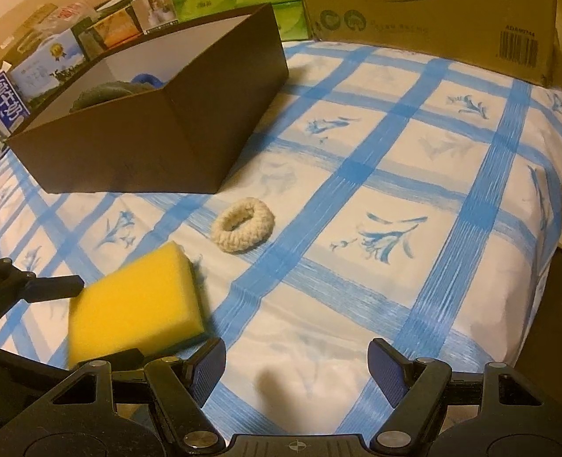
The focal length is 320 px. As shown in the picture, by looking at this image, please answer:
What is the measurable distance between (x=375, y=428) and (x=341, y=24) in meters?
0.56

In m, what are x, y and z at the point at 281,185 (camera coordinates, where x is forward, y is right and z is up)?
(0.291, 0.000, 0.038)

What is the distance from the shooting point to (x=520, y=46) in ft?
0.98

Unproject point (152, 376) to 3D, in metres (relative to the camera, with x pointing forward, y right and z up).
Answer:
(0.080, -0.036, -0.040)

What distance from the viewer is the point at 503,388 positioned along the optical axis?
6.7 centimetres

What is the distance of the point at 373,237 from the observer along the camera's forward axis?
0.763 feet

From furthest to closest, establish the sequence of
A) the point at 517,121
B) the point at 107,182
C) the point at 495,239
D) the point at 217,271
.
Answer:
the point at 107,182 → the point at 517,121 → the point at 217,271 → the point at 495,239

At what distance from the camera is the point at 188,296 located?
20.8 cm

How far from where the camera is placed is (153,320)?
196 mm

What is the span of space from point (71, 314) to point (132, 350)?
0.07 meters

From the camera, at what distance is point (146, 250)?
0.925ft

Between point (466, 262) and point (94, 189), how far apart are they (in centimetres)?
40.5

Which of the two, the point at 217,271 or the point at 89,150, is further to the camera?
the point at 89,150

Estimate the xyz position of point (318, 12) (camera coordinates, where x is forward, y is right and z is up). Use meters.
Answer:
(0.476, 0.058, 0.375)

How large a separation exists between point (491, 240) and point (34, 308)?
43.6 centimetres

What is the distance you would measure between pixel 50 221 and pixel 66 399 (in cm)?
40.6

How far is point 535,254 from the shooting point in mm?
205

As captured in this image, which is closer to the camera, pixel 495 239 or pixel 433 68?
pixel 495 239

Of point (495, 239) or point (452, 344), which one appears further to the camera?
point (495, 239)

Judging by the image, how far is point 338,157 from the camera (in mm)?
298

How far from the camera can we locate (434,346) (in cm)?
17.1

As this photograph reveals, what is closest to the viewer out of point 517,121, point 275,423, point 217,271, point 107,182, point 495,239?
point 275,423

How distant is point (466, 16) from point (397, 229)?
34.2 centimetres
